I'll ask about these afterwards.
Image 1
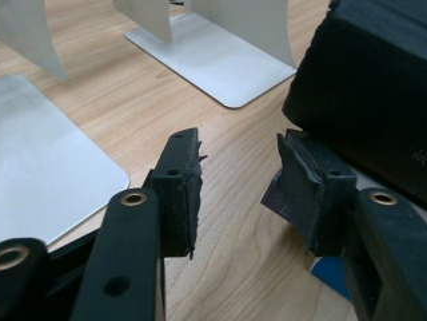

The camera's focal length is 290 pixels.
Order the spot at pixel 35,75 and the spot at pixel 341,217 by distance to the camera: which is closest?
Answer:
The spot at pixel 341,217
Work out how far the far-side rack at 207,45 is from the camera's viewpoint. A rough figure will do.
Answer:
259 mm
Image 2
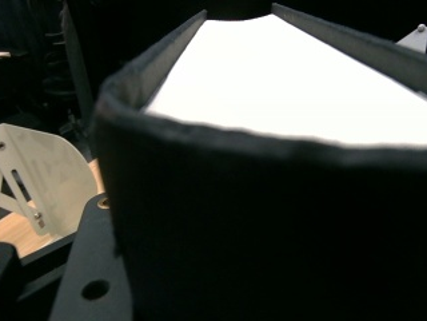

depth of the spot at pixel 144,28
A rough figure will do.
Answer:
1213 mm
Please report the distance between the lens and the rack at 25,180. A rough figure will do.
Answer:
360 mm
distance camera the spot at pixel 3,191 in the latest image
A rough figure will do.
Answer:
361 mm
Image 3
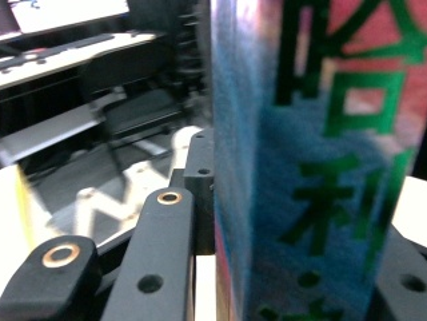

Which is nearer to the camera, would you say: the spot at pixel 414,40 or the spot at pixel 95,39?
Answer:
The spot at pixel 414,40
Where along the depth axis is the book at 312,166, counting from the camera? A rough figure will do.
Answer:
43 mm
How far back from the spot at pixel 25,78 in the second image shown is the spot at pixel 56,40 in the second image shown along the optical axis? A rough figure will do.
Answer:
323 mm
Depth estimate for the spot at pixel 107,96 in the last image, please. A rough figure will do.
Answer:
1883 mm
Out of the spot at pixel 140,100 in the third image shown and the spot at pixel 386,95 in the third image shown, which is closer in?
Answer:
The spot at pixel 386,95 in the third image shown
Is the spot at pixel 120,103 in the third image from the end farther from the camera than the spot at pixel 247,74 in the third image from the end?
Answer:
Nope
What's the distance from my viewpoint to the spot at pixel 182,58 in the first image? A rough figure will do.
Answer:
243 mm
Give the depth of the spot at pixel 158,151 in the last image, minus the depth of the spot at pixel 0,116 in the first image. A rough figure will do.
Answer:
1792 mm
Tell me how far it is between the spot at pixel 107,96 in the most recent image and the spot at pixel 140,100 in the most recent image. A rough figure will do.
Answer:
318 mm
